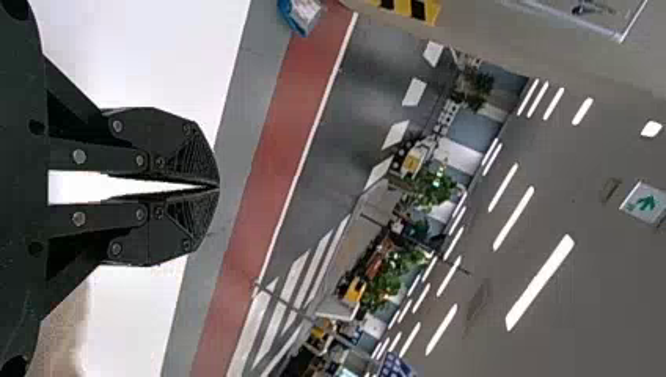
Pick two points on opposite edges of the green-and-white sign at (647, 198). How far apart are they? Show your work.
Physical span ≈ 22.2 cm
Opposite edges: (639, 217), (653, 188)
Apparent span = √((653 - 639)² + (217 - 188)²) = 32 px
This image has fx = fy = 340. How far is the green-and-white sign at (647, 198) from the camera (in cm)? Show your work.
Distance from the camera = focal length · physical span / apparent span = 340 · 22.2 / 32 = 235.9 cm
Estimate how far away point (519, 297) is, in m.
4.10
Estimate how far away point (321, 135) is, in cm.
352.2
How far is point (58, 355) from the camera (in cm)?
52.7
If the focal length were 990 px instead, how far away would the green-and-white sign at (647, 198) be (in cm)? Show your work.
Distance from the camera = focal length · physical span / apparent span = 990 · 22.2 / 32 = 686.8 cm
